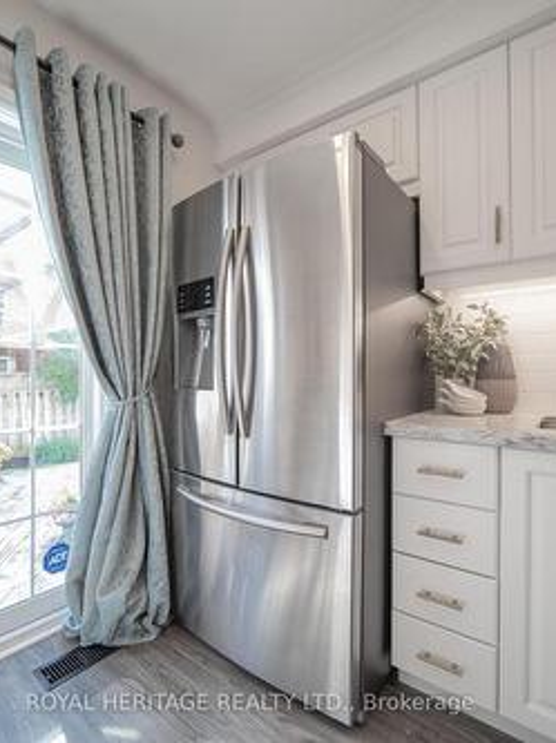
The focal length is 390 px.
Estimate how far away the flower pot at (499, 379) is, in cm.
157.7
